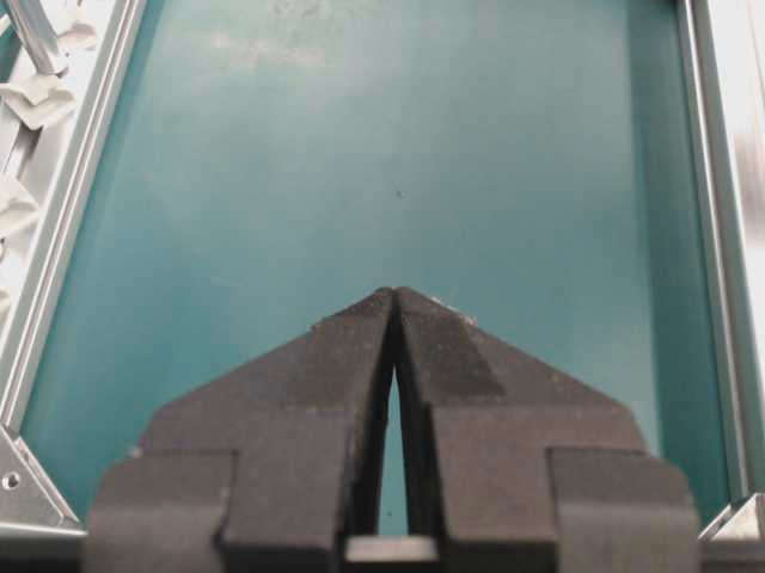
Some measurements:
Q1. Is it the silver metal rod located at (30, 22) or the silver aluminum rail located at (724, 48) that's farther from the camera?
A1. That's the silver aluminum rail.

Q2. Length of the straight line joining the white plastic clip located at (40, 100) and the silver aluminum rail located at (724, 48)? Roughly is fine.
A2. Looks like 27 cm.

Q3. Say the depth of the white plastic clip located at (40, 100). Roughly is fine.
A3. About 27 cm.

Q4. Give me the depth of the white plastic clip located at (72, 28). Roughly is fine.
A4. Somewhere near 29 cm.

